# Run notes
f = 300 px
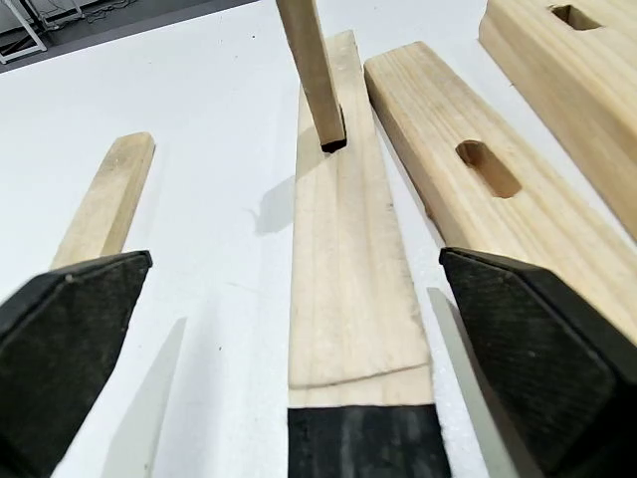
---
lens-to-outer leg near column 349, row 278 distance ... 0.10m
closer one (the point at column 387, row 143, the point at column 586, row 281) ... the point at column 586, row 281
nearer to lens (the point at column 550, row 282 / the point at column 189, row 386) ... the point at column 550, row 282
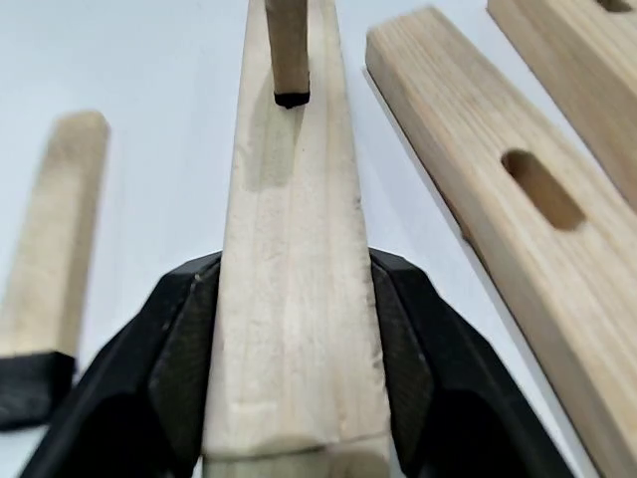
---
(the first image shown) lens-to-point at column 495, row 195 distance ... 0.11m
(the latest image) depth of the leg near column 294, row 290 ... 0.08m
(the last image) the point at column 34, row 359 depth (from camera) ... 0.08m
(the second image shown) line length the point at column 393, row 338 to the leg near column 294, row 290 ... 0.03m
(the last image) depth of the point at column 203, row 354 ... 0.07m
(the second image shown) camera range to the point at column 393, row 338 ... 0.07m
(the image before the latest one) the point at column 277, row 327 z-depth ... 0.11m
